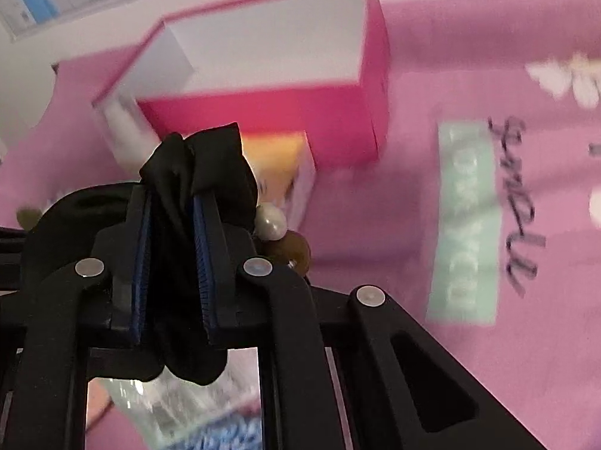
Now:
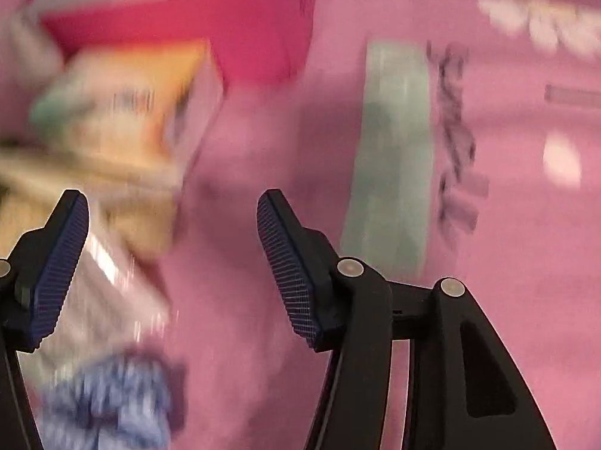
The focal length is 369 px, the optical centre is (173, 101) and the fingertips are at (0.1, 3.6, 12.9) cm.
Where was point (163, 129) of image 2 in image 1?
[277, 213]
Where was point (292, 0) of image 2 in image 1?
[375, 85]
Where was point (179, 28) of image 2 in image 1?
[275, 115]
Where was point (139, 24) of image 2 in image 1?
[236, 110]
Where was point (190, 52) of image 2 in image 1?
[292, 139]
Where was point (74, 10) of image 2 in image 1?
[171, 95]
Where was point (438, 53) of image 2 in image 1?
[499, 129]
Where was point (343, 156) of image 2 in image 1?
[427, 228]
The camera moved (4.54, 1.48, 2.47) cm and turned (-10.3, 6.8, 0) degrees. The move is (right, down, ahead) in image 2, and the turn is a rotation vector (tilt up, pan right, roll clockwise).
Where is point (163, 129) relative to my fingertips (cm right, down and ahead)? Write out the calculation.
Match in image 1: (277, 213)
Lens distortion: too large to triangulate
Depth by eye ≈ 21.6 cm
Right of the camera = (x − centre x) × depth / focal length = (163 − 173) × 21.6 / 369 = -0.6 cm
Down from the camera = (y − centre y) × depth / focal length = (129 − 101) × 21.6 / 369 = 1.6 cm
From the fingertips = (right, down, depth) − fingertips = (-0.6, 1.6, 21.6) − (0.1, 3.6, 12.9) = (-0.7, -2.0, 8.7) cm
Between the fingers? no
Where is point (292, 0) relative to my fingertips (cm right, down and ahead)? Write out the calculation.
Match in image 1: (375, 85)
Lens distortion: too large to triangulate
Depth by eye ≈ 24.8 cm
Right of the camera ≈ 8.5 cm
Down from the camera ≈ -7.3 cm
From the fingertips = (right, down, depth) − fingertips = (8.5, -7.3, 24.8) − (0.1, 3.6, 12.9) = (8.4, -10.9, 11.9) cm
Between the fingers? no
